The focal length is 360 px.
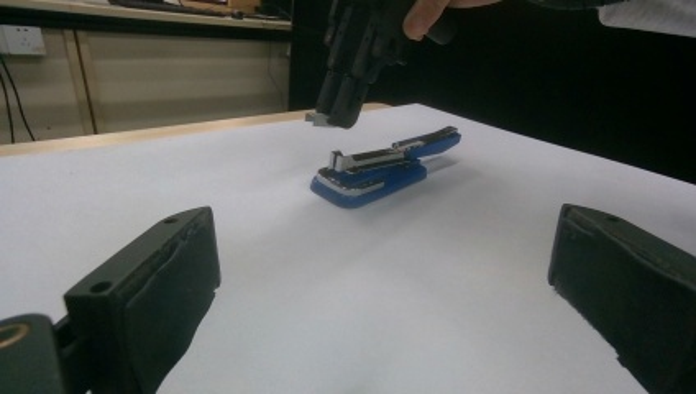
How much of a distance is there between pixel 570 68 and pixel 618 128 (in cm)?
16.5

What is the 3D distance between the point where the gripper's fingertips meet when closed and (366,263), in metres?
0.139

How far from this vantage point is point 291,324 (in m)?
0.190

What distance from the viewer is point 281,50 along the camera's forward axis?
1.863 metres

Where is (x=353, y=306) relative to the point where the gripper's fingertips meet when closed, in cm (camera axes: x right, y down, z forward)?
(-0.6, 5.8, 9.6)

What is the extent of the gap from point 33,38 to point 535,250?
1.660 meters

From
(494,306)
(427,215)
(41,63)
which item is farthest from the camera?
(41,63)

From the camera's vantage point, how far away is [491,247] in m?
0.288

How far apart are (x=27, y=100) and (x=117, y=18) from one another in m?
0.442

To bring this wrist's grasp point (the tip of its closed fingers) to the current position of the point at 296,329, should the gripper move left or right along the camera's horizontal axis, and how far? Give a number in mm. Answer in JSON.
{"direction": "left", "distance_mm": 37}

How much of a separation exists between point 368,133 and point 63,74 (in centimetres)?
140.0

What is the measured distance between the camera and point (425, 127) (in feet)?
1.980

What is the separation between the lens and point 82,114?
140.3 centimetres

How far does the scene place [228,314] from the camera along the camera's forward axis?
0.190 m

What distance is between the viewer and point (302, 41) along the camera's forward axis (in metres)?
1.683

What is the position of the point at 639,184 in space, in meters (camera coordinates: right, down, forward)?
(0.398, -0.016, 0.478)

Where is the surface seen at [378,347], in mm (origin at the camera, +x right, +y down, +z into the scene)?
(17, 79, 185)

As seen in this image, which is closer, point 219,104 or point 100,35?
point 100,35

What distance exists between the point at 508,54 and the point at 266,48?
51.38 inches

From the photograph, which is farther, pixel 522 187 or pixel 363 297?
pixel 522 187

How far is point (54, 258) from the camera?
21.0 centimetres

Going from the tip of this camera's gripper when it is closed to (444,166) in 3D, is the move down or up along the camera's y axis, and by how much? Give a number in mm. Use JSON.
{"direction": "up", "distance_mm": 43}

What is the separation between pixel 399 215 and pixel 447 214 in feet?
0.160

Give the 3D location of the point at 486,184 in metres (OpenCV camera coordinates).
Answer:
(0.162, -0.013, 0.409)

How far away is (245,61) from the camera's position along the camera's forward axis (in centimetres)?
176.1

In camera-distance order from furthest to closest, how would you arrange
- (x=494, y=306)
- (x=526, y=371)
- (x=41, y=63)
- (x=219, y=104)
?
(x=219, y=104), (x=41, y=63), (x=494, y=306), (x=526, y=371)

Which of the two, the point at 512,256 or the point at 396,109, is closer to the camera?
the point at 512,256
